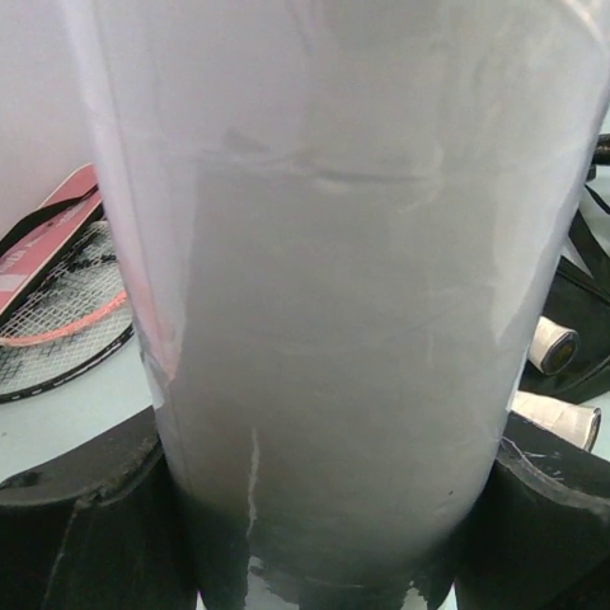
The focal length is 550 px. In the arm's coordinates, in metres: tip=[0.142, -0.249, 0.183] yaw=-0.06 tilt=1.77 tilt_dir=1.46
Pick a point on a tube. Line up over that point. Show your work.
Tube: pixel (343, 142)
Spot straight below the gripper: below the image
Error right in the image ~ 0.025 m
Error up in the image ~ -0.058 m (measured parallel to the ground, though from here the point appears above the landing spot)
Image right, in the arm's axes = (cos(yaw), sin(yaw)) = (cos(-0.06), sin(-0.06)) = (0.998, -0.060)
Image up, in the arm's axes = (-sin(yaw), cos(yaw)) = (0.060, 0.998)
Move = error right * image right + error up * image up = 0.025 * (0.998, -0.060) + (-0.058) * (0.060, 0.998) = (0.021, -0.059) m
New position = tip + move = (0.142, -0.249) + (0.021, -0.059) = (0.163, -0.308) m
Distance to move = sqrt(0.021**2 + (-0.059)**2) = 0.063 m
Lined up before the move (within 0.02 m)? 0.063 >= 0.02, so no
